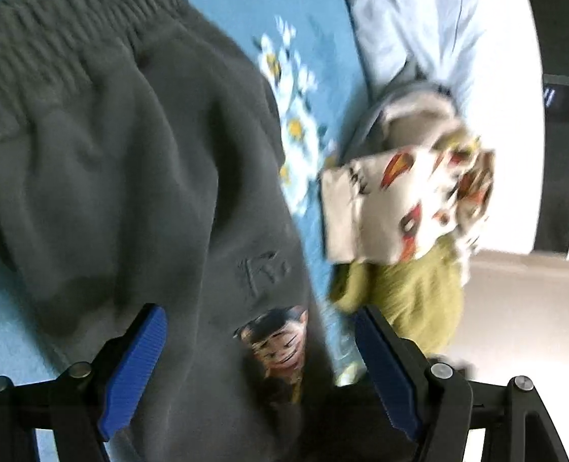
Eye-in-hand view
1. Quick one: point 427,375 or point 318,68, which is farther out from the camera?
Point 318,68.
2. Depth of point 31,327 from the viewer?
10.9 centimetres.
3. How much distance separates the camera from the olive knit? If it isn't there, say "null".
37.8 centimetres.
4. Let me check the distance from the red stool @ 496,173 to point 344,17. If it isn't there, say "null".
null
